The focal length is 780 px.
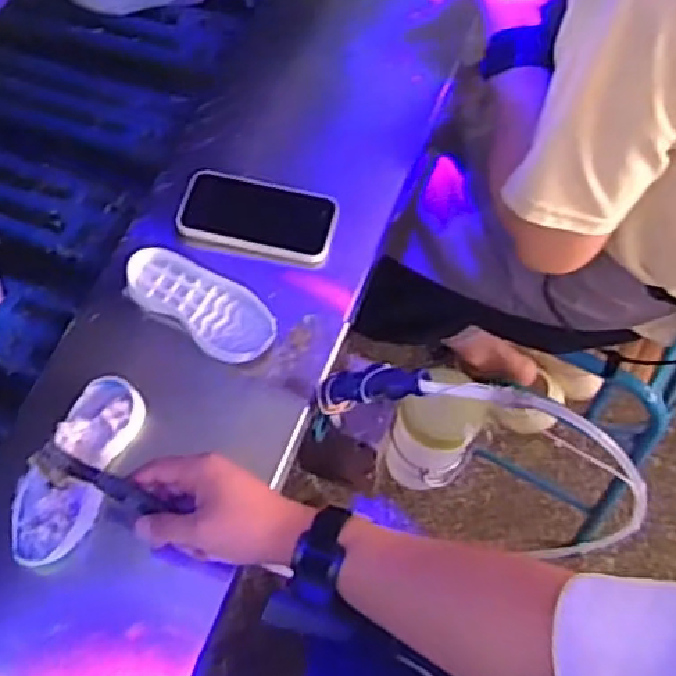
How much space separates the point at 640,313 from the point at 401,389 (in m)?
0.390

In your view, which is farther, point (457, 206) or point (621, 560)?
point (621, 560)

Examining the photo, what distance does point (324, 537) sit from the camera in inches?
22.80

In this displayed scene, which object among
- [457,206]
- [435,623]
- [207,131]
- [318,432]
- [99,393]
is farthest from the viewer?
[457,206]

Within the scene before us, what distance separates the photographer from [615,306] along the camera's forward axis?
860 millimetres

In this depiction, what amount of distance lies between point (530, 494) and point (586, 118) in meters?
0.963

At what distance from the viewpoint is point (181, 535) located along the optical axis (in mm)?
585

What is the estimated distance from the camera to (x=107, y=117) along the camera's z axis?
0.940 meters

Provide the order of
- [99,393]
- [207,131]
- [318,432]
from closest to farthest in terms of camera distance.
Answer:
[99,393], [318,432], [207,131]

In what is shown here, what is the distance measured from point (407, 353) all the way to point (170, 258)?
2.327 ft

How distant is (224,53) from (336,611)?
2.180ft

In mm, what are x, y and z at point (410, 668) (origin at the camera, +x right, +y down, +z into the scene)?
(57, 261, 610)

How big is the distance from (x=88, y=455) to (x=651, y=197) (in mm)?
543

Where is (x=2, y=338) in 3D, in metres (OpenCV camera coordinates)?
(-0.350, 0.000, 0.790)

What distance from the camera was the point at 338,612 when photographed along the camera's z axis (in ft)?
1.898

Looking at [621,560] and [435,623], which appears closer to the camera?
[435,623]

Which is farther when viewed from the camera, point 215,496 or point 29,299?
point 29,299

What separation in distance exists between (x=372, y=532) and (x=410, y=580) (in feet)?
0.142

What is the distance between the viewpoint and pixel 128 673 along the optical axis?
1.982ft

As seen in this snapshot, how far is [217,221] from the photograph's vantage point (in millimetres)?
810

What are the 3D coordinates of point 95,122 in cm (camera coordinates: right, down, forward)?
(-29.3, -25.9, 93.9)

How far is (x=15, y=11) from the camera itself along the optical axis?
1.076 metres

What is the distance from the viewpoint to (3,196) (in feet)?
2.883
